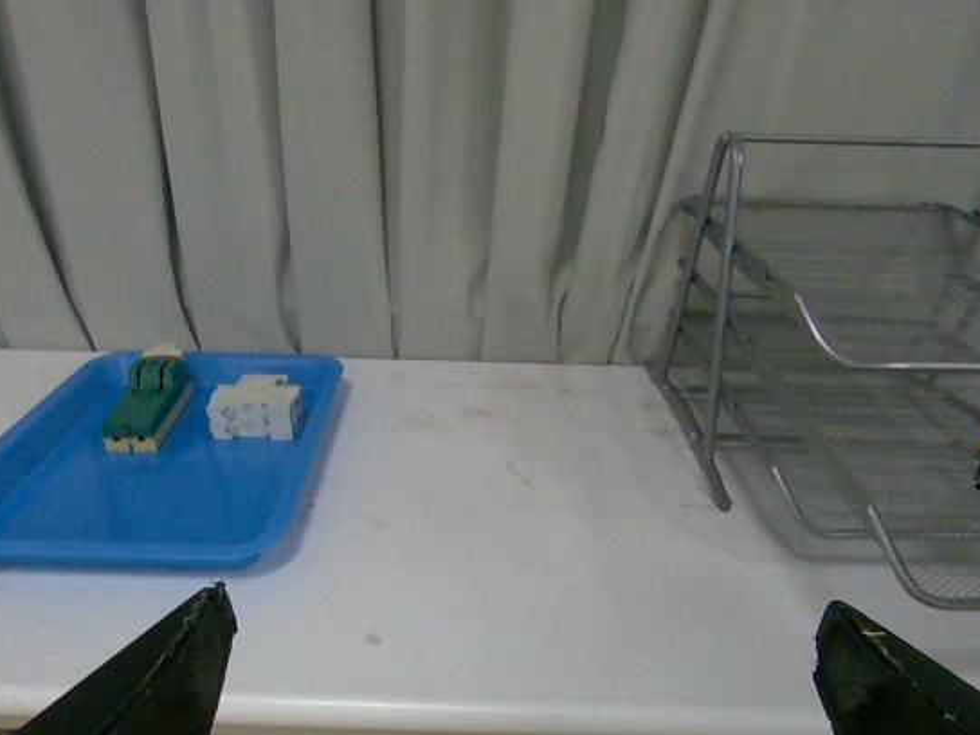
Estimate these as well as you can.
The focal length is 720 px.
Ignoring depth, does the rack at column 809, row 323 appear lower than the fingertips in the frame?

No.

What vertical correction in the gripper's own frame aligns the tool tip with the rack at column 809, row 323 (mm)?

Down by 90 mm.

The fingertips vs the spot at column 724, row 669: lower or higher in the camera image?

Higher.

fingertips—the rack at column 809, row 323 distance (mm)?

~420 mm.

